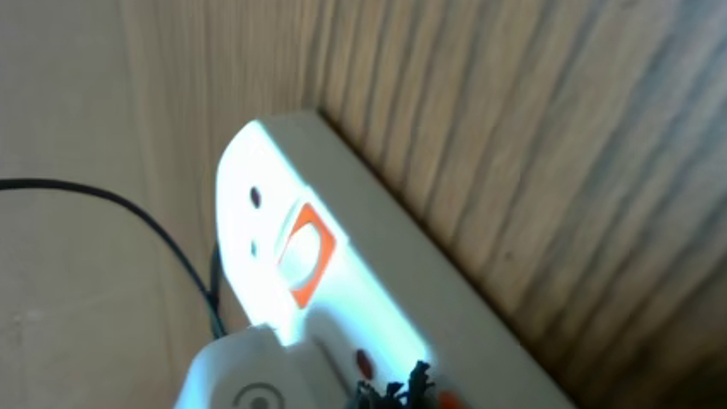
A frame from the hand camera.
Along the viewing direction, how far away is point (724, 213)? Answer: About 66 millimeters.
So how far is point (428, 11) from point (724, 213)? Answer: Estimated: 64 millimeters.
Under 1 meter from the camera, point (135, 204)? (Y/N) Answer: Y
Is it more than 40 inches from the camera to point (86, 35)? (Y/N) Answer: N
